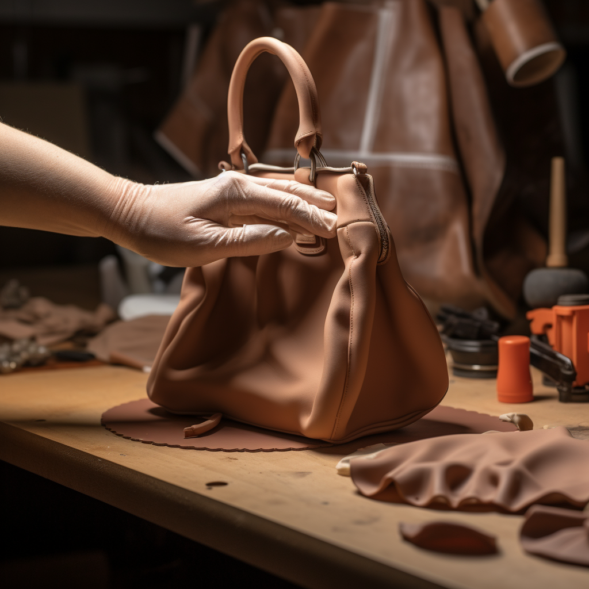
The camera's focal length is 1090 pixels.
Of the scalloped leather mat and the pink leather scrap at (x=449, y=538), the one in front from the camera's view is the pink leather scrap.
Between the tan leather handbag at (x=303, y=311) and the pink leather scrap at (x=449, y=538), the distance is 29.0cm.
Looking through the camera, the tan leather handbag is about 94.6cm away.
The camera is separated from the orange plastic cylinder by 106.7cm.
